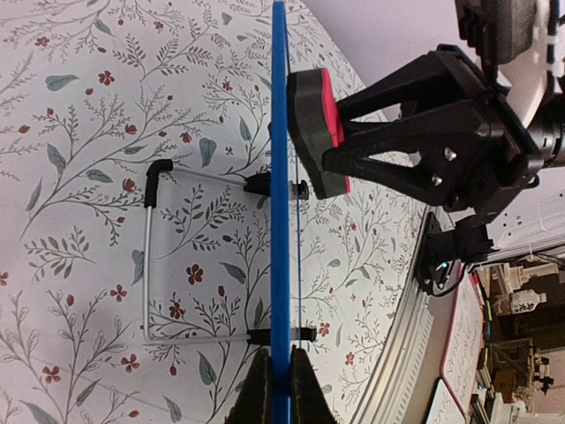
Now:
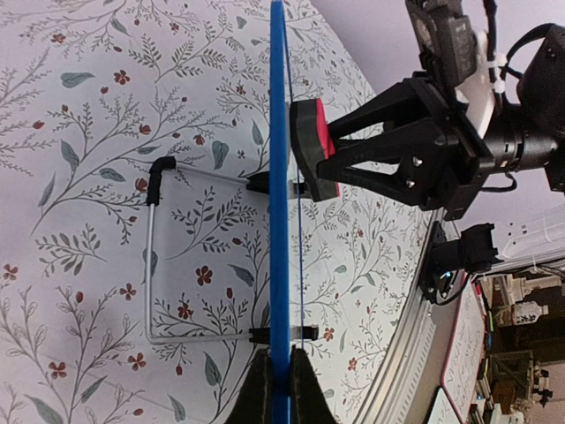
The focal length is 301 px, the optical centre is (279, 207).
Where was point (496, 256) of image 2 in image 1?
[492, 247]
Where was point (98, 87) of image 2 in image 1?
[83, 88]
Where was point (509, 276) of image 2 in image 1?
[506, 264]
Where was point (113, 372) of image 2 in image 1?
[107, 374]
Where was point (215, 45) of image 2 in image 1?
[201, 42]
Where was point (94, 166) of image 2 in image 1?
[81, 168]
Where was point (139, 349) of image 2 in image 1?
[132, 350]
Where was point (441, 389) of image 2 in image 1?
[441, 381]
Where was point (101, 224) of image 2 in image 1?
[90, 226]
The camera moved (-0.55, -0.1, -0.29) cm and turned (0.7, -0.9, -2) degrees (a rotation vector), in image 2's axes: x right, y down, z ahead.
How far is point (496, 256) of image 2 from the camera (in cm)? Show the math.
Match in image 1: (492, 247)
Lens distortion: too large to triangulate
Estimated depth ≈ 43.4 cm
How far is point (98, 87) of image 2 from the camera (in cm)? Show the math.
Match in image 1: (83, 88)
Lens distortion: too large to triangulate
Estimated depth ≈ 22.3 cm
